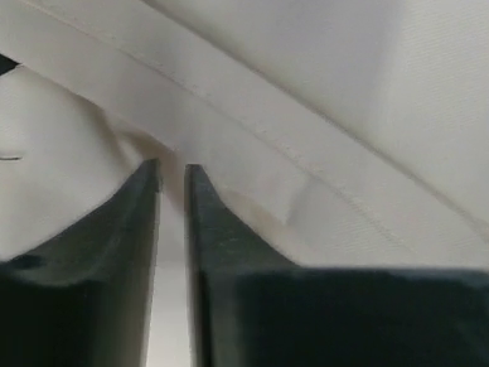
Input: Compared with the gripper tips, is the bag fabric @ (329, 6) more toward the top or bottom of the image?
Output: top
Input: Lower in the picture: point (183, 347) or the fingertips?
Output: point (183, 347)
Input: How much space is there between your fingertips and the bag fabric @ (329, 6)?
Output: 3.0 inches
